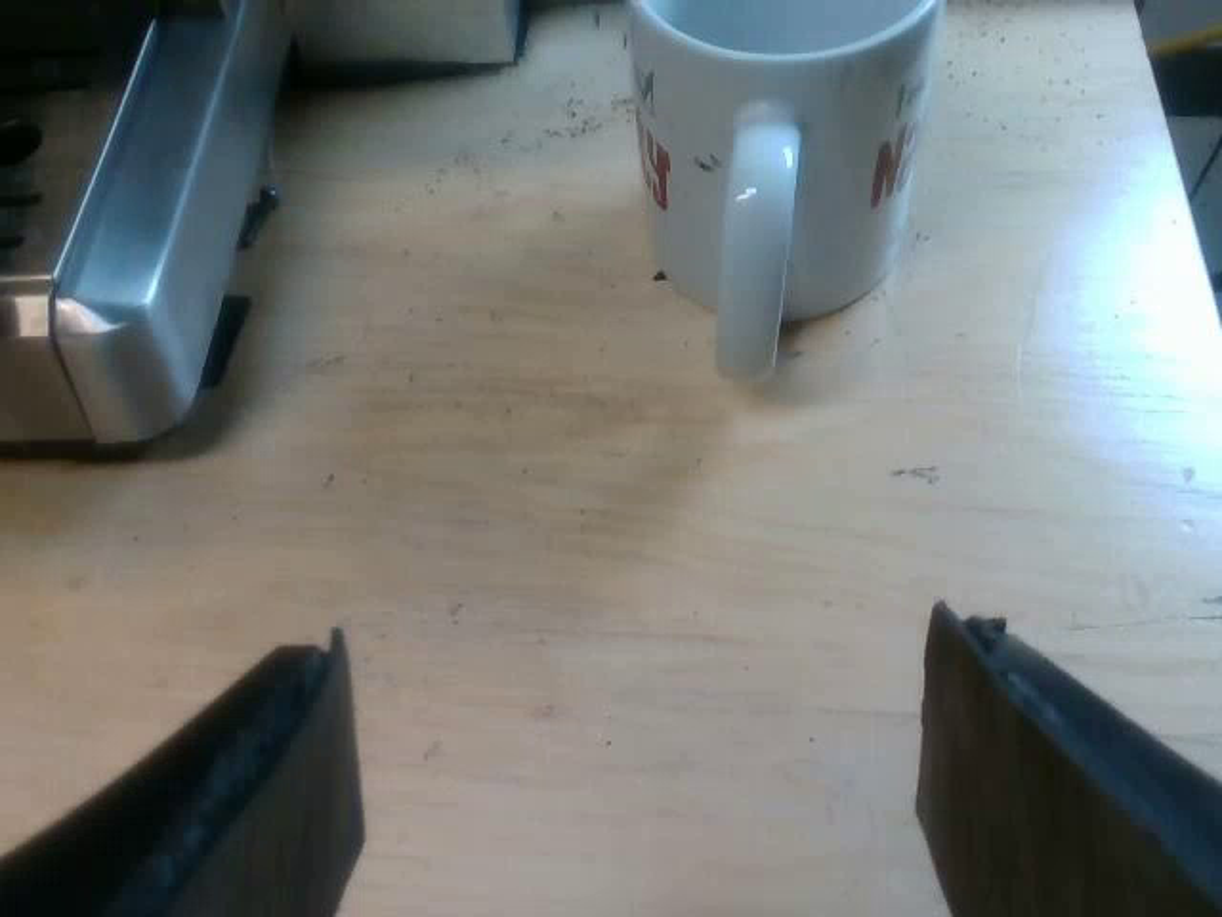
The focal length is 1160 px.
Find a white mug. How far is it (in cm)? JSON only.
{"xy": [778, 106], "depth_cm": 28.4}
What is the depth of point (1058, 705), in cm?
9.4
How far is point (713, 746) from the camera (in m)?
0.286
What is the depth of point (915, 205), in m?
0.378
